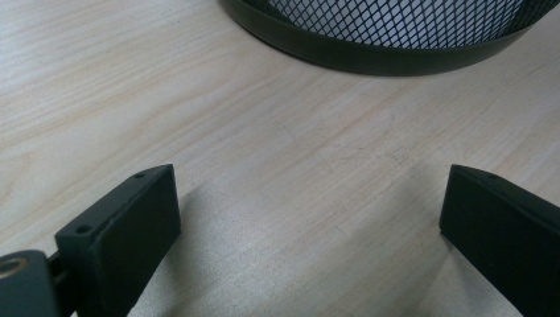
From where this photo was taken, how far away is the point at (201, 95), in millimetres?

Roughly 171 millimetres

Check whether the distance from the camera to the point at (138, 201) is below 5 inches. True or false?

True

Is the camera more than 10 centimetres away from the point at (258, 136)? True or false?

True

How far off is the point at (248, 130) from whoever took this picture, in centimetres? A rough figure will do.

Roughly 16 centimetres

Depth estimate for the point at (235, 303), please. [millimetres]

Roughly 118 millimetres

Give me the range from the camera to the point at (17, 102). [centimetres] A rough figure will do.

Roughly 17 centimetres

